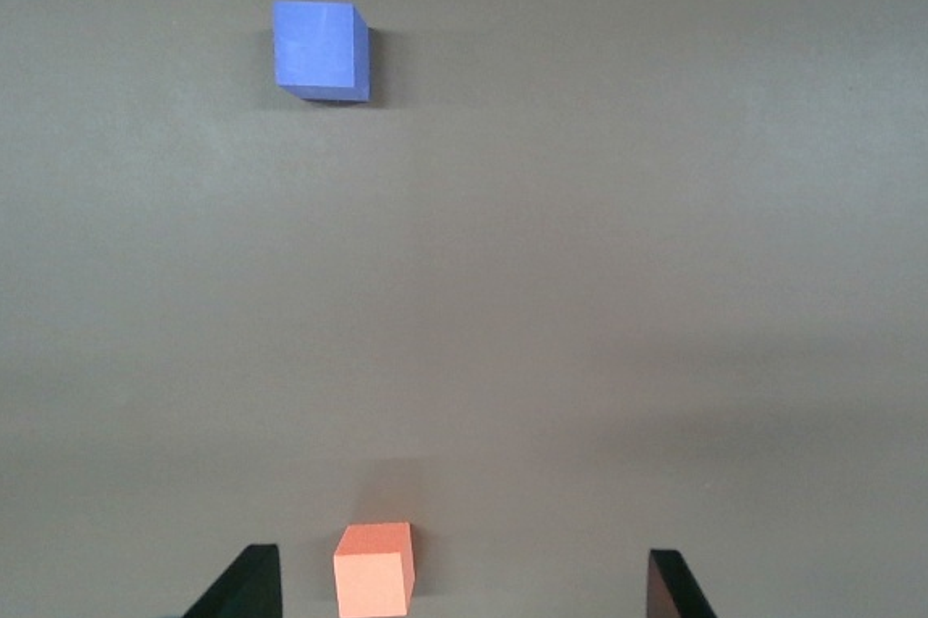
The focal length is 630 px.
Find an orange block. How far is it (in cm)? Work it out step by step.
Location: (375, 552)
Edge pixels: (371, 525), (376, 617)
Apparent span = √((376 − 371)² + (617 − 525)²) = 92 px
True span ≈ 8.1 cm
Depth = focal length × true span ÷ apparent span = 630 × 8.1 ÷ 92 = 55.5 cm
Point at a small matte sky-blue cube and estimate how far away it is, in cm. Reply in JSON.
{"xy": [321, 44], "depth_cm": 46.5}
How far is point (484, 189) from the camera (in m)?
0.549
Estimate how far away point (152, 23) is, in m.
0.512
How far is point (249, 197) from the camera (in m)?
0.542
